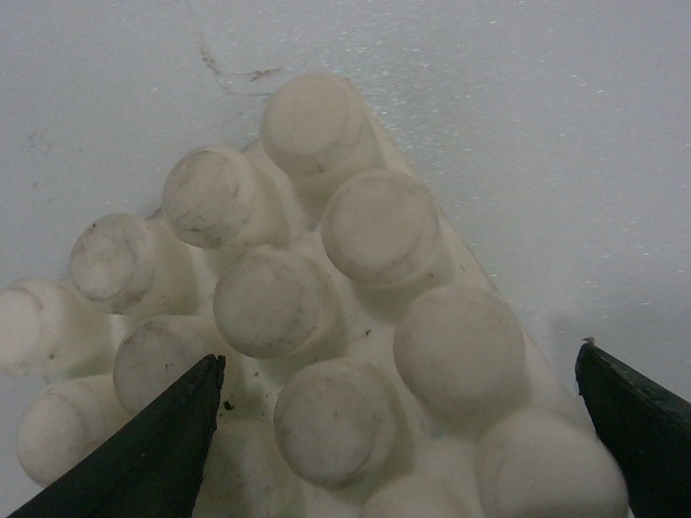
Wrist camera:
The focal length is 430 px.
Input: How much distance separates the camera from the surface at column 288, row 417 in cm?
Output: 8.9 cm
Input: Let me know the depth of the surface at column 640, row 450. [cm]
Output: 7.8 cm
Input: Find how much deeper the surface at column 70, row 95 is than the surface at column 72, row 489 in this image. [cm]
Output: 9.2 cm
